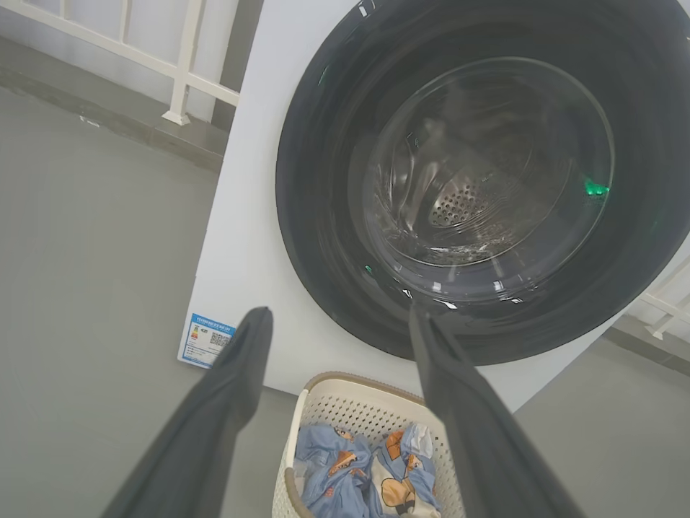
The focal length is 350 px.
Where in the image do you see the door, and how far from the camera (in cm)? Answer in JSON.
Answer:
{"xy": [322, 216], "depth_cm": 42.3}

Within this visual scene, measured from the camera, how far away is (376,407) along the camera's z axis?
583 mm

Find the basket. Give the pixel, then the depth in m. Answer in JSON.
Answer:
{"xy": [351, 392], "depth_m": 0.569}

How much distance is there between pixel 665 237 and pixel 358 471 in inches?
19.87

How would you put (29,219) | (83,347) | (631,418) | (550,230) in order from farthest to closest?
(631,418) → (29,219) → (83,347) → (550,230)

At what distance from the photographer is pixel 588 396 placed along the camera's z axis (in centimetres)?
107.8

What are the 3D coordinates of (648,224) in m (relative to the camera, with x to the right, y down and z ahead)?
(0.362, -0.042, 0.408)

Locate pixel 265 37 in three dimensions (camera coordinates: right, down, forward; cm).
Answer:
(-7.6, -21.4, 35.1)

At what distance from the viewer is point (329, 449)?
0.526 metres

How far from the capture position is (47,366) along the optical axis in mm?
513

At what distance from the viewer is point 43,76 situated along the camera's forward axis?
110.8 cm

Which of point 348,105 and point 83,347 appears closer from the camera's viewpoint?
point 348,105

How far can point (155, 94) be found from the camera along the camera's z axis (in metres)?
1.266

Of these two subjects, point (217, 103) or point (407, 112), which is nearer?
point (407, 112)

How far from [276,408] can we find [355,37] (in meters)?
0.559

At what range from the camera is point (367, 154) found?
16.30 inches

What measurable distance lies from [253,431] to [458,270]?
413 mm

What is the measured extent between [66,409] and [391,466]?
47.2 cm

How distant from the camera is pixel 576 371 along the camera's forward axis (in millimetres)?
1166
